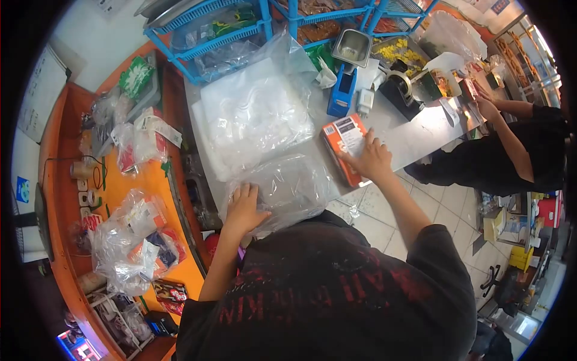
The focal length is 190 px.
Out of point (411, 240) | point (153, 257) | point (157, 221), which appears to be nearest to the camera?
point (411, 240)

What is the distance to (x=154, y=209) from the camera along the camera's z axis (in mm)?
461

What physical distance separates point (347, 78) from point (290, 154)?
1.059 ft

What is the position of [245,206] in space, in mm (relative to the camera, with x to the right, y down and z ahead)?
(-113, 58, 412)

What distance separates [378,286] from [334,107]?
437mm

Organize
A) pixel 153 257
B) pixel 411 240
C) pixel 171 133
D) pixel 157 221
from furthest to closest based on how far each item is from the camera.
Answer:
pixel 171 133 > pixel 157 221 > pixel 153 257 > pixel 411 240

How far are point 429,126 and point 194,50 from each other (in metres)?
0.794

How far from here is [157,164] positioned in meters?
0.501

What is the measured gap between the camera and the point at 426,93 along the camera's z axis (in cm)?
51.8

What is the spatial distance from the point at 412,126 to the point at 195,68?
0.749 meters

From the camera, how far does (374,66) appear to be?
0.503 meters

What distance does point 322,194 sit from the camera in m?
0.447

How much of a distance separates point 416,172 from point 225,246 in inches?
55.90

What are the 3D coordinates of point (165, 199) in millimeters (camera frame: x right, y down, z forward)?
(-433, 60, 505)

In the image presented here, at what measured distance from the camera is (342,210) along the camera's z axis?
1.297 m

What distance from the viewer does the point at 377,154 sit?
1.311 feet

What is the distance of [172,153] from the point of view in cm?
54.2

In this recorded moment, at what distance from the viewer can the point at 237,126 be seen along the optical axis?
0.471 m

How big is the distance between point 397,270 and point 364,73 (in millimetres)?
586

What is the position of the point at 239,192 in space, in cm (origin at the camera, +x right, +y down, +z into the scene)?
(-14.0, 2.9, 44.6)

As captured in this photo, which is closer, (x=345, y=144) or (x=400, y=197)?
(x=400, y=197)

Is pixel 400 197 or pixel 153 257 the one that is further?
pixel 153 257
